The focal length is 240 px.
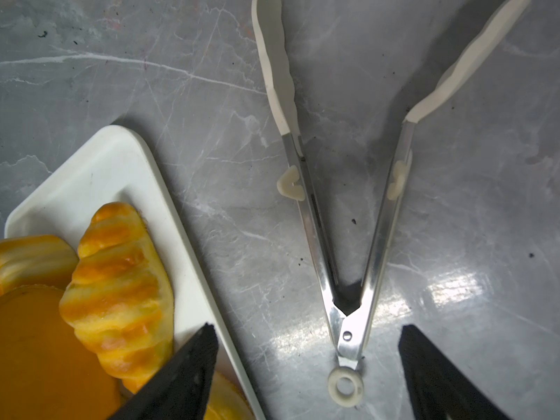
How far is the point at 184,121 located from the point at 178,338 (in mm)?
175

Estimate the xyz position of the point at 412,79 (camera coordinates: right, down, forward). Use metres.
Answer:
(0.079, -0.072, 0.130)

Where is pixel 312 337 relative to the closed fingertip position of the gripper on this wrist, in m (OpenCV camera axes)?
(0.015, 0.040, 0.079)

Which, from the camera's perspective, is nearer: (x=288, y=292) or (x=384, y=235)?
(x=384, y=235)

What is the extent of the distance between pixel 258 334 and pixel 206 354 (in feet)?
0.347

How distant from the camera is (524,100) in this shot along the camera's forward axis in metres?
0.110

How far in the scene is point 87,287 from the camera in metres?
0.188

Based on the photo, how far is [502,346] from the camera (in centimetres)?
12.6

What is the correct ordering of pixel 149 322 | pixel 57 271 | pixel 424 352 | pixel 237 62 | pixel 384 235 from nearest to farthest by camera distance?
1. pixel 424 352
2. pixel 384 235
3. pixel 237 62
4. pixel 149 322
5. pixel 57 271

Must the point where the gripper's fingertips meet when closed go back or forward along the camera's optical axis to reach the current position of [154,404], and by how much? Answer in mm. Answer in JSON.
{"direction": "back", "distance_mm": 29}

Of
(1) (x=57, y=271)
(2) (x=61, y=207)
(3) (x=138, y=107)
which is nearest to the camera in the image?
(3) (x=138, y=107)

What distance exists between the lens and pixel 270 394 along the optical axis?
0.194 meters

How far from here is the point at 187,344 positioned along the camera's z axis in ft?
0.280

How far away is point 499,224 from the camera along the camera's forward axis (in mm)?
120

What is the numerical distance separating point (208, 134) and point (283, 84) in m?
0.075

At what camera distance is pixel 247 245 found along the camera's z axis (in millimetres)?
187

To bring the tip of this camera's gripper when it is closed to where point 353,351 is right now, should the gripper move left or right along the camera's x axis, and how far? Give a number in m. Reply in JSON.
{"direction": "right", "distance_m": 0.038}

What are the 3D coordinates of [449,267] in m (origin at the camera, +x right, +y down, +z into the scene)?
(0.103, 0.033, 0.133)

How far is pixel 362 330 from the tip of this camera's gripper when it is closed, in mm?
67

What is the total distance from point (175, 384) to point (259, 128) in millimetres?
144

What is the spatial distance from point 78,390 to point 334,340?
198mm

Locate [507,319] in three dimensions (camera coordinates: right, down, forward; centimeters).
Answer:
(13.2, 6.0, 12.4)

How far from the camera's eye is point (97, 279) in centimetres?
18.8

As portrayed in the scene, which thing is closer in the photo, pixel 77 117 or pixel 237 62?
pixel 237 62

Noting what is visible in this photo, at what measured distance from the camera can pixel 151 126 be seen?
8.31 inches

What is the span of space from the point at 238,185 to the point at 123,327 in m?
0.128

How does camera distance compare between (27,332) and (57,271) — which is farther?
(57,271)
